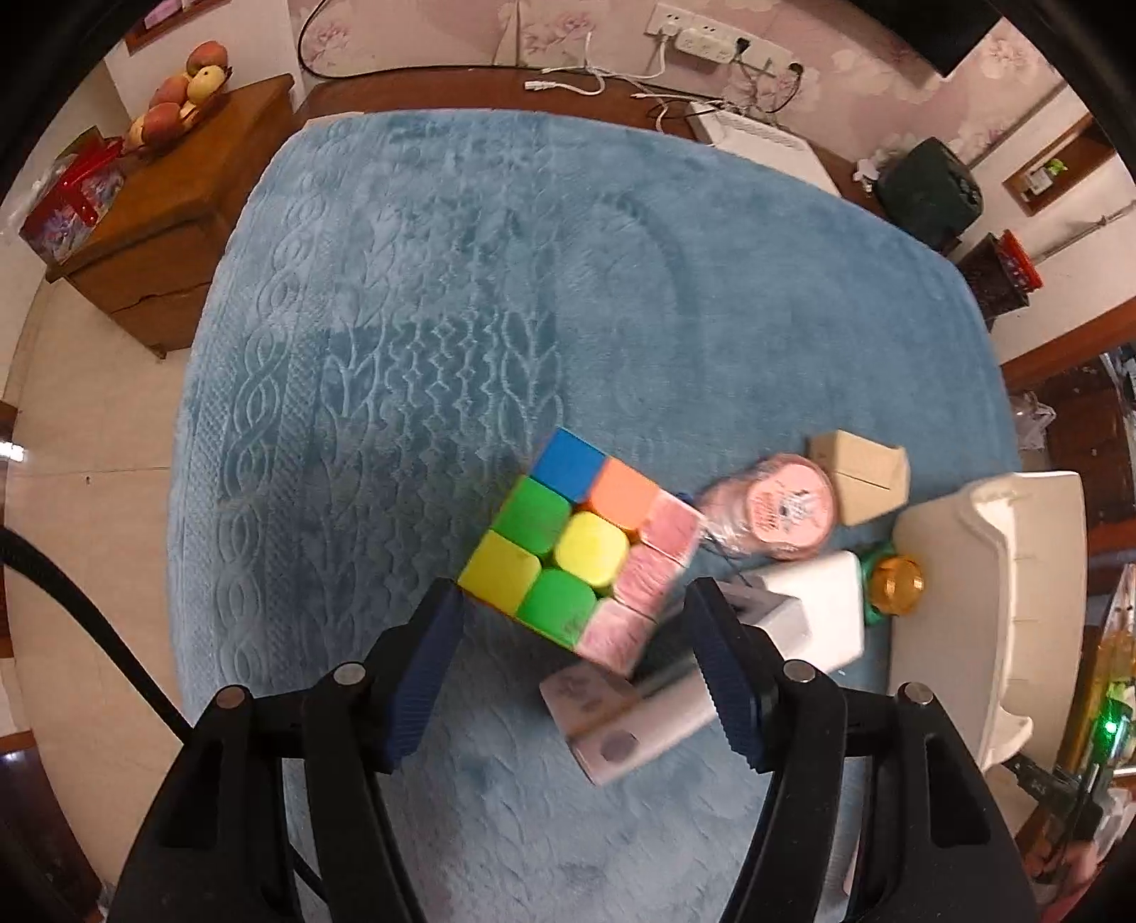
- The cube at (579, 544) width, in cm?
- Around 1.9 cm
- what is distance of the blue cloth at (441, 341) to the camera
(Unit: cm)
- Around 17.4 cm
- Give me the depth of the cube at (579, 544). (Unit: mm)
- Around 118 mm
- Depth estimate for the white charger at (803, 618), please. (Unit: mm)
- Around 128 mm
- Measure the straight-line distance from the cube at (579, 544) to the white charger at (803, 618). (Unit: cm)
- Around 8.4 cm
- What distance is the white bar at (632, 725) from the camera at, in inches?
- Around 4.4 in
